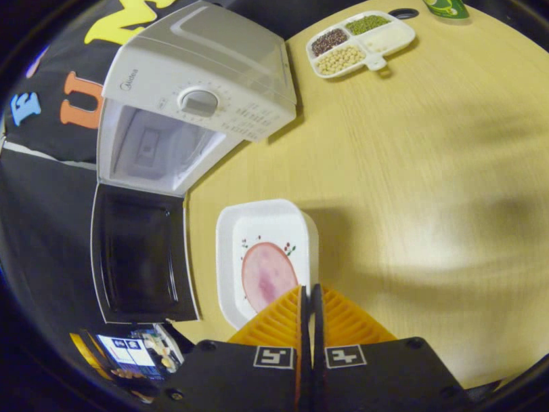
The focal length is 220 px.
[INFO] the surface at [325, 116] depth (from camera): 0.23 m
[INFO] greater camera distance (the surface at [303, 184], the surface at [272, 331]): the surface at [303, 184]
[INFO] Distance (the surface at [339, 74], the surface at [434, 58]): 0.12 m
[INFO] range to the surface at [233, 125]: 0.24 m
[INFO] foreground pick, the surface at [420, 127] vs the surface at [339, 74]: the surface at [420, 127]
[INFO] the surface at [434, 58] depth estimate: 0.12 m
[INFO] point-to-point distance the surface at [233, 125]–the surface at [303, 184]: 0.12 m
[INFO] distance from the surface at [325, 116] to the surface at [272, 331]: 0.24 m
